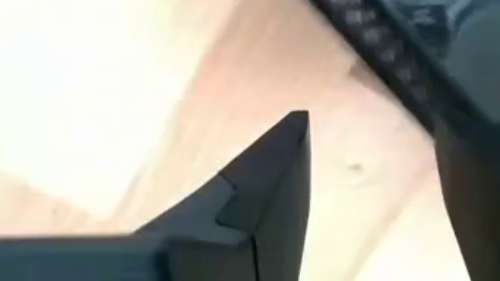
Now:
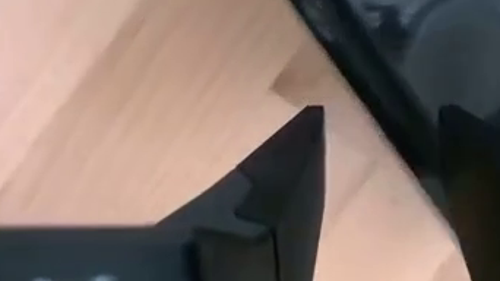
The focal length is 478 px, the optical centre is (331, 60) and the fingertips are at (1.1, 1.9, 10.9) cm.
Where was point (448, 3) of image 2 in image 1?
out of view
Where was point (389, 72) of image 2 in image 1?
[433, 67]
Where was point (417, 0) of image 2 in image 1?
out of view
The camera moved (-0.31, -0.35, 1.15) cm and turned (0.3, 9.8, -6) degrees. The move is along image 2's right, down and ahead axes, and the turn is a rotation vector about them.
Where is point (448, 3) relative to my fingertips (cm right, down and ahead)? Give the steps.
Same point in image 1: out of view, so can't triangulate
Depth ≈ 15.3 cm
Right of the camera = (x - centre x) × depth / focal length = (448 - 331) × 15.3 / 478 = 3.7 cm
Down from the camera = (y - centre y) × depth / focal length = (3 - 60) × 15.3 / 478 = -1.8 cm
From the fingertips = (right, down, depth) - fingertips = (3.7, -1.8, 15.3) - (1.1, 1.9, 10.9) = (2.6, -3.7, 4.4) cm
Between the fingers? no
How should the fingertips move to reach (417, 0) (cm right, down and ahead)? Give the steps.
Same point in image 1: out of view, so can't triangulate
Depth ≈ 15.1 cm
Right of the camera = (x - centre x) × depth / focal length = (417 - 331) × 15.1 / 478 = 2.7 cm
Down from the camera = (y - centre y) × depth / focal length = (0 - 60) × 15.1 / 478 = -1.9 cm
From the fingertips = (right, down, depth) - fingertips = (2.7, -1.9, 15.1) - (1.1, 1.9, 10.9) = (1.6, -3.8, 4.2) cm
Between the fingers? no
